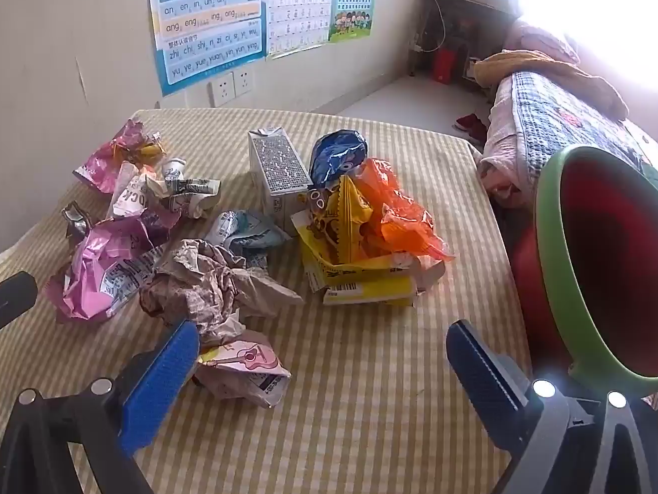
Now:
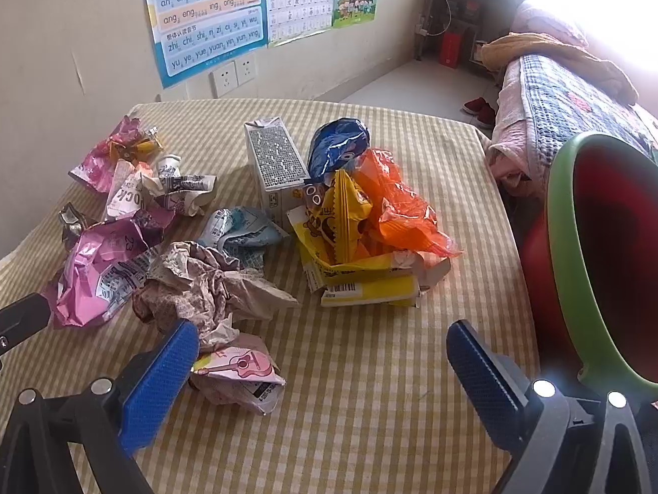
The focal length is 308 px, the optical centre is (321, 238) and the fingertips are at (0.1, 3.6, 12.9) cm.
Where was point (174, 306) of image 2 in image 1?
[185, 299]
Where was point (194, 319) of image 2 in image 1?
[205, 312]
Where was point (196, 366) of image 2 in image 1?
[204, 359]
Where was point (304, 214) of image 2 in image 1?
[308, 217]
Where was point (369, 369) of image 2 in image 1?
[368, 366]
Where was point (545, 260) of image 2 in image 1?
[535, 265]
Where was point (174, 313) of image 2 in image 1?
[185, 306]
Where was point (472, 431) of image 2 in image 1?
[469, 425]
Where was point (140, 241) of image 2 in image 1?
[145, 240]
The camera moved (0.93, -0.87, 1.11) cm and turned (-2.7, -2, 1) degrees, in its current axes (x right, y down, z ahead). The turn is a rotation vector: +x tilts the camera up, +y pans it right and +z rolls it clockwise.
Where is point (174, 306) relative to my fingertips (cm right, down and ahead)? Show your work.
Match in image 1: (185, 299)
Lens distortion: too large to triangulate
Depth by eye ≈ 14.5 cm
Right of the camera ≈ -7.7 cm
Down from the camera ≈ 3.6 cm
From the fingertips = (right, down, depth) - fingertips = (-7.7, 3.6, 14.5) - (0.1, 3.6, 12.9) = (-7.8, 0.0, 1.6) cm
Between the fingers? no
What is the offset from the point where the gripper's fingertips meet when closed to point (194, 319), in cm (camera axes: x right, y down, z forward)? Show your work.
Match in image 1: (205, 312)
Lens distortion: too large to triangulate
Depth by eye ≈ 14.7 cm
Right of the camera ≈ -6.6 cm
Down from the camera ≈ 4.2 cm
From the fingertips = (right, down, depth) - fingertips = (-6.6, 4.2, 14.7) - (0.1, 3.6, 12.9) = (-6.7, 0.6, 1.8) cm
Between the fingers? no
